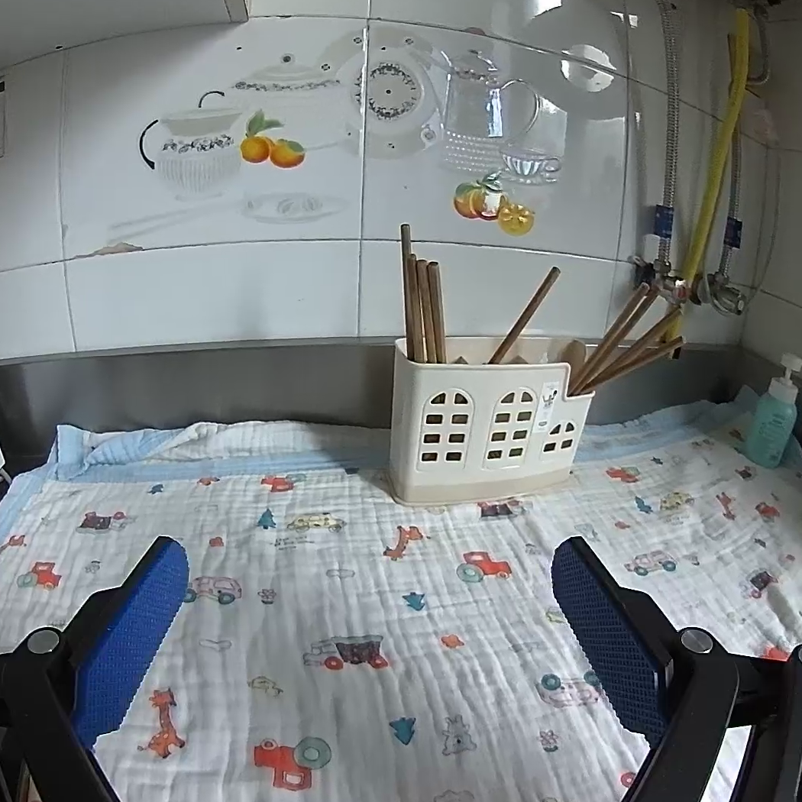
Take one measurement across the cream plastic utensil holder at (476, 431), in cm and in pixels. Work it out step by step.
True size ≈ 15.6 cm
Opposite edges: (491, 337), (491, 499)
Size in pixels = 499 - 337 = 162 px
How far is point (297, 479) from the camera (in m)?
0.458
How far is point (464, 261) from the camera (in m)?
0.498
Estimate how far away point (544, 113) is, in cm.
43.1
